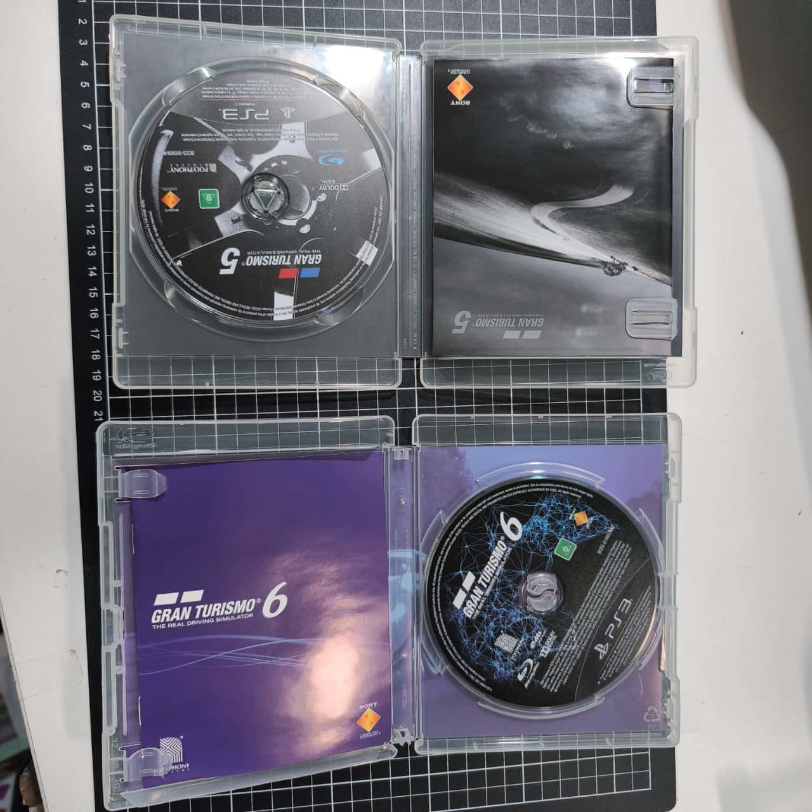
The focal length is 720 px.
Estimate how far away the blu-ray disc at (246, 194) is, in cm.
34.5
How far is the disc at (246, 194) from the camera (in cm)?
34.5
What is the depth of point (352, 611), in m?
0.338
